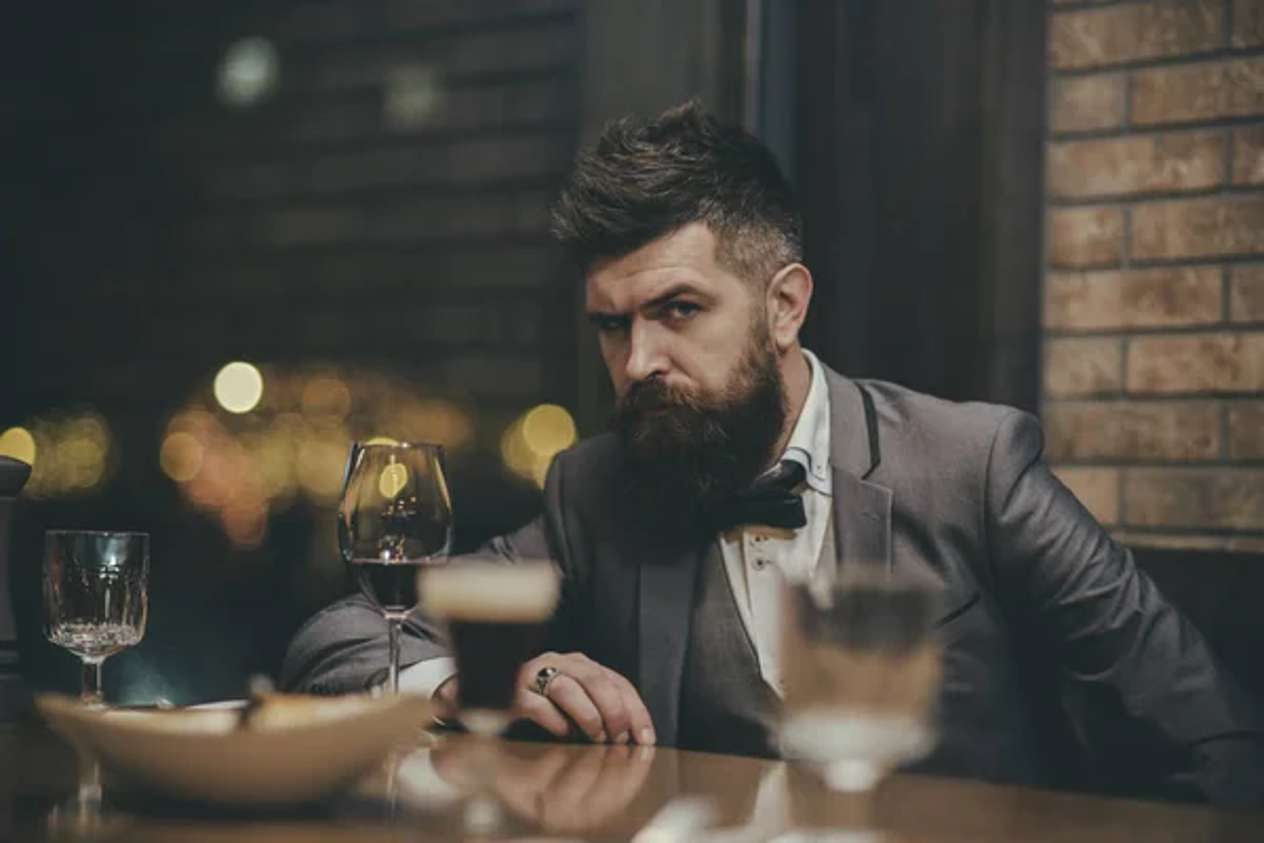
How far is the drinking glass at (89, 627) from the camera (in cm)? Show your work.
Opposite edges: (98, 530), (92, 704)
Actual span ≈ 17.7 cm
Span in pixels = √((98 − 92)² + (704 − 530)²) = 174 px
Focal length ≈ 1570 px
Distance = focal length × actual span ÷ span in pixels = 1570 × 17.7 ÷ 174 = 159.7 cm
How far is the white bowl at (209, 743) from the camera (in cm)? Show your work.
Opposite edges: (37, 711), (433, 714)
Actual span ≈ 27.3 cm
Span in pixels = √((433 − 37)² + (714 − 711)²) = 396 px
Distance = focal length × actual span ÷ span in pixels = 1570 × 27.3 ÷ 396 = 108.2 cm
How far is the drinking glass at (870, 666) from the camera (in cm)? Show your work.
Opposite edges: (858, 567), (858, 792)
Actual span ≈ 14.3 cm
Span in pixels = 792 − 567 = 225 px
Distance = focal length × actual span ÷ span in pixels = 1570 × 14.3 ÷ 225 = 99.8 cm
